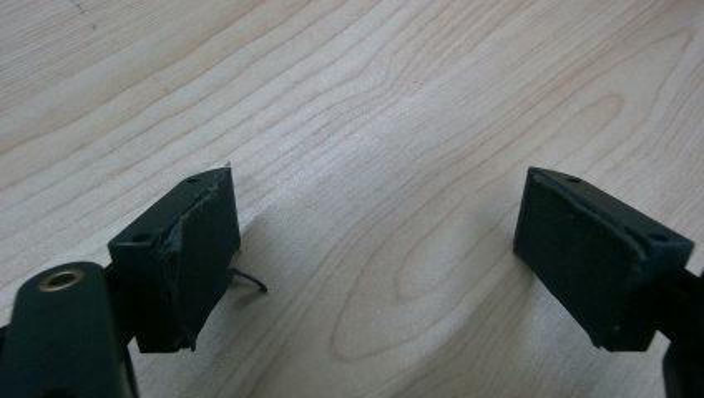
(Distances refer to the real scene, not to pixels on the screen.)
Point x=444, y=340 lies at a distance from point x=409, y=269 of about 0.02 m.
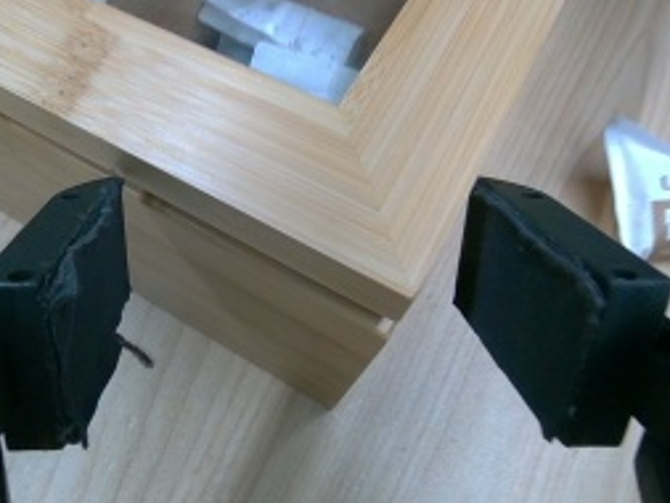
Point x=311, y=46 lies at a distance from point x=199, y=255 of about 0.06 m.
